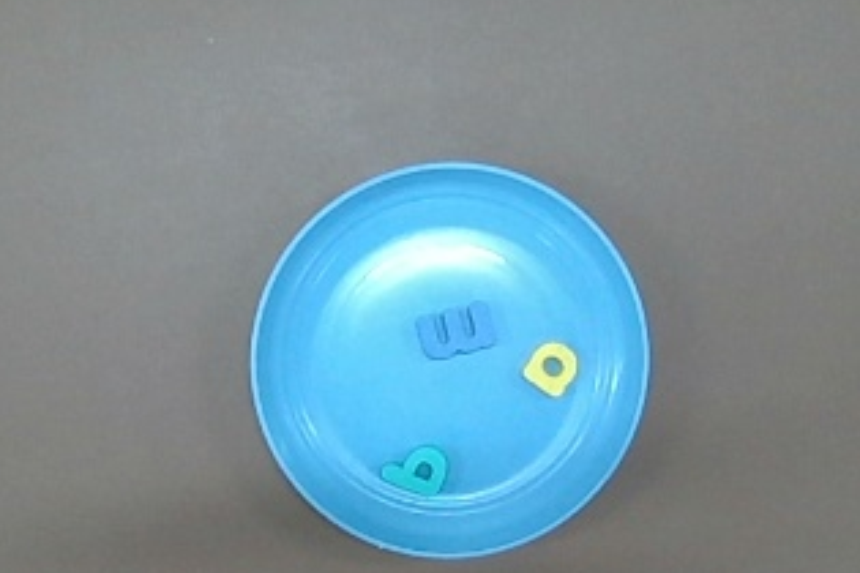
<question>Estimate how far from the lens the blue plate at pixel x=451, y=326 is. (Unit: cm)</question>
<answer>I'd estimate 54.1 centimeters.</answer>
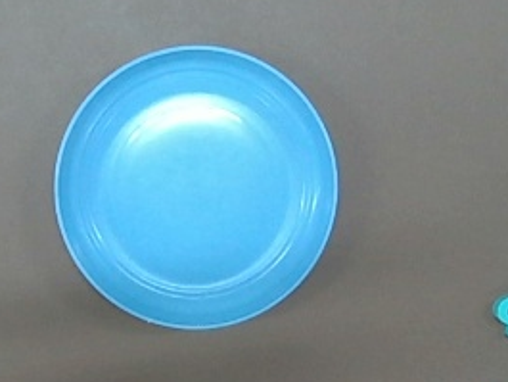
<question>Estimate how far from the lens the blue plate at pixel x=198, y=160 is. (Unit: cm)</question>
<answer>I'd estimate 53.2 centimeters.</answer>
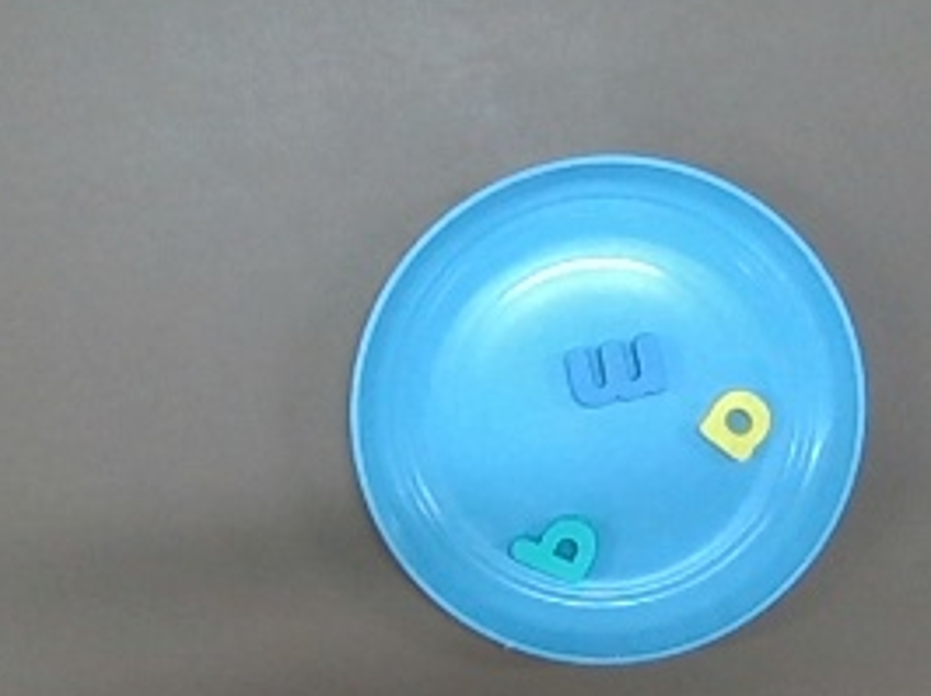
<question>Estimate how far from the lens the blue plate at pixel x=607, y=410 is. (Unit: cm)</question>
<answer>I'd estimate 54.0 centimeters.</answer>
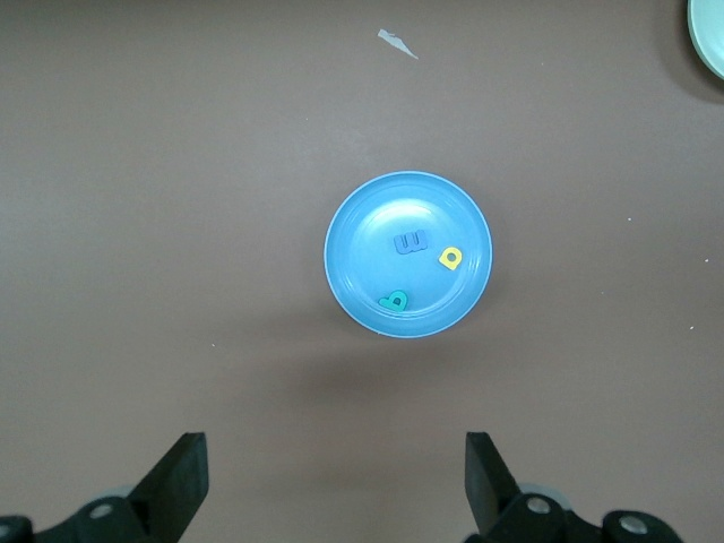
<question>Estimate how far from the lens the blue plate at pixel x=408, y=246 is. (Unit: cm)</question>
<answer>I'd estimate 53.2 centimeters.</answer>
